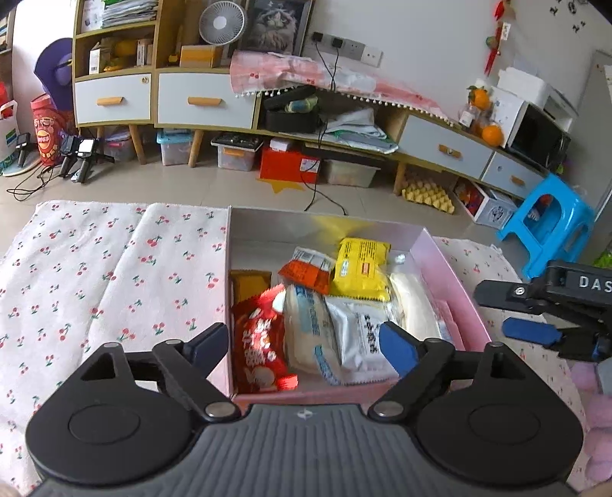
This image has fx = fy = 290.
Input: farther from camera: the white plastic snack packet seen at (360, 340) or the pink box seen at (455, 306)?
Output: The pink box
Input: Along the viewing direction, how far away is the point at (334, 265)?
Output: Approx. 12.0 inches
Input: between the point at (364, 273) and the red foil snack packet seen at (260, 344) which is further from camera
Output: The point at (364, 273)
